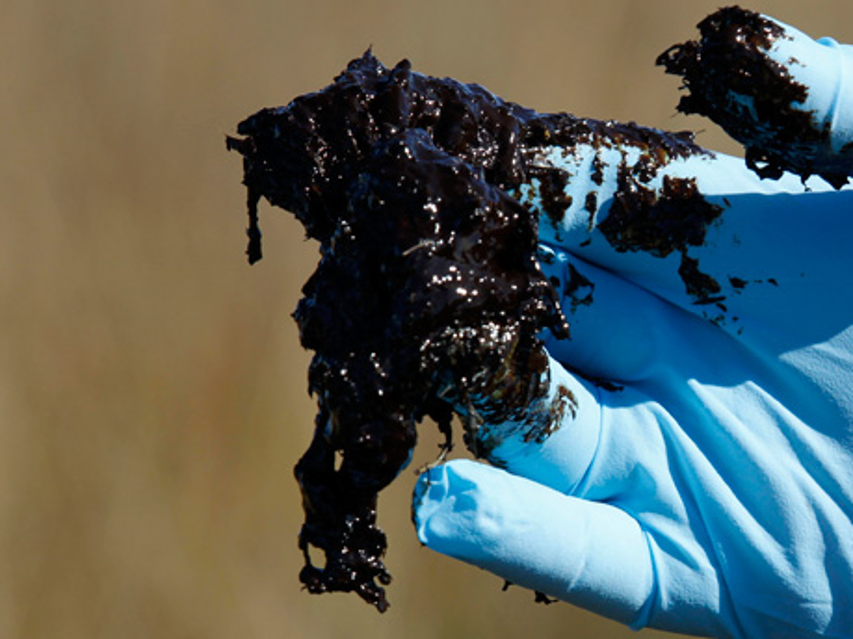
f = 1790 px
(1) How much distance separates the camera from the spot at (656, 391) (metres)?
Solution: 0.335
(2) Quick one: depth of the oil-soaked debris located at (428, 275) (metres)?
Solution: 0.283
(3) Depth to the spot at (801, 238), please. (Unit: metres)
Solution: 0.322
